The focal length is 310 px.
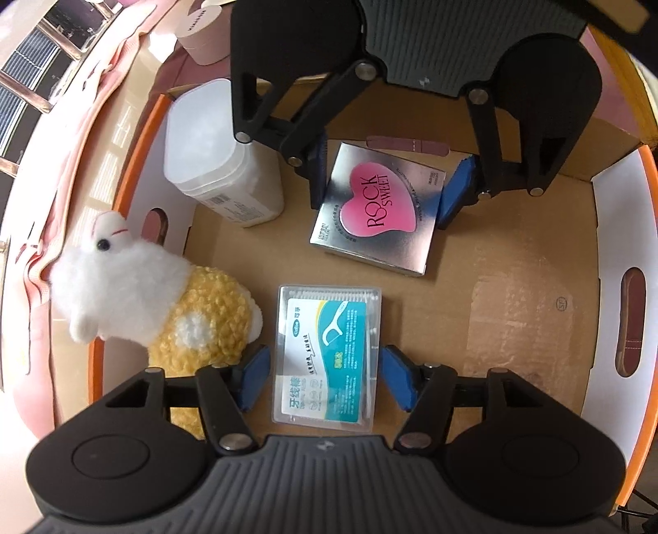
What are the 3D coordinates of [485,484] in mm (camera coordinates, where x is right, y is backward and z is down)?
(29, -41, 37)

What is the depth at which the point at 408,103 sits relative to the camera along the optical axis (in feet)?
0.509

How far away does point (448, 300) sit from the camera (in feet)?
0.577

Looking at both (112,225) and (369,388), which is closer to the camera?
(112,225)

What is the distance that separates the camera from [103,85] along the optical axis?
0.287 m

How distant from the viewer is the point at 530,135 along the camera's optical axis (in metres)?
0.083

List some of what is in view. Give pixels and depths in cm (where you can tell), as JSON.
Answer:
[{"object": "pink cylinder", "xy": [204, 32], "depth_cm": 20.7}, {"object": "white lidded plastic tub", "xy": [214, 151], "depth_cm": 13.2}, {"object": "shallow cardboard carton", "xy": [513, 267], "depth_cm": 17.0}, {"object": "handle cutout", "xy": [629, 321]}]

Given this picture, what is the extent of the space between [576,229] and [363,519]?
0.740 ft

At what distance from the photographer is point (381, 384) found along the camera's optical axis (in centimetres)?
17.5

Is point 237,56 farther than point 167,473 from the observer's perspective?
Yes

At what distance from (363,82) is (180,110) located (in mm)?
113

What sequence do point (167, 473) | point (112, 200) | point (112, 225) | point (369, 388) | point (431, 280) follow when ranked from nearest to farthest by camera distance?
point (167, 473) < point (112, 225) < point (369, 388) < point (431, 280) < point (112, 200)

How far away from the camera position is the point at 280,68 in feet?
0.254

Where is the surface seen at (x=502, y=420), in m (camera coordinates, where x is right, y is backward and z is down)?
(0.043, -0.060, 0.035)

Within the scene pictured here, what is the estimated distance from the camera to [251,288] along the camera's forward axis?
19.9 centimetres

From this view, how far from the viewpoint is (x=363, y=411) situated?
15.2cm

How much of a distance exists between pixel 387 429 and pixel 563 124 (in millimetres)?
180

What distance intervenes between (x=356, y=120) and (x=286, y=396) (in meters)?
0.174
